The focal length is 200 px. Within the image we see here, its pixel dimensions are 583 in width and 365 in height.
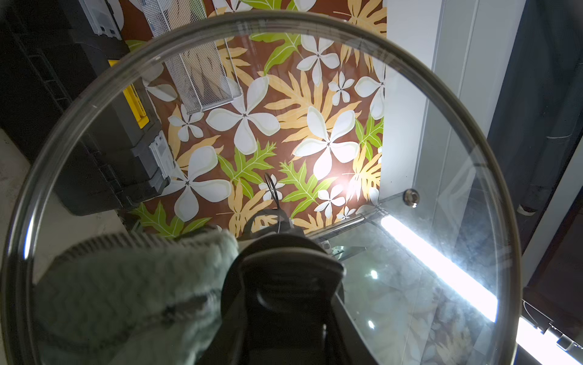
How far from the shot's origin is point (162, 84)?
0.550 meters

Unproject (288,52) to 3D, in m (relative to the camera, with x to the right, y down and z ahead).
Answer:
(-0.002, -0.355, 0.609)

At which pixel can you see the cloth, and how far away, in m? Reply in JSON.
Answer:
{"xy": [135, 284], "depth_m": 0.103}

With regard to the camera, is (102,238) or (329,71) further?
(329,71)

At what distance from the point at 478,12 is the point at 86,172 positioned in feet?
6.285

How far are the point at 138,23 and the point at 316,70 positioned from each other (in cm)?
48.3

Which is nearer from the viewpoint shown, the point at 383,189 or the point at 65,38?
the point at 65,38

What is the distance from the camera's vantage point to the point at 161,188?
0.473 m

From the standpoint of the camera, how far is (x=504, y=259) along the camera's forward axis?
0.125 m

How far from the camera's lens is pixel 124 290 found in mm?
103

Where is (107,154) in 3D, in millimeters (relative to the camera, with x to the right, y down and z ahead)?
(-348, -43, 389)

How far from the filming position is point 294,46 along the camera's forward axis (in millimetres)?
609

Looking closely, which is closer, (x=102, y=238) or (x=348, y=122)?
(x=102, y=238)

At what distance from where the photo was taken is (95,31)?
0.348m

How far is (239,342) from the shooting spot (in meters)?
0.065

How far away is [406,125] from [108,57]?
943 millimetres

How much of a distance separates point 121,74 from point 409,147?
3.309ft

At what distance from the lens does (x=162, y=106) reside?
56.8cm
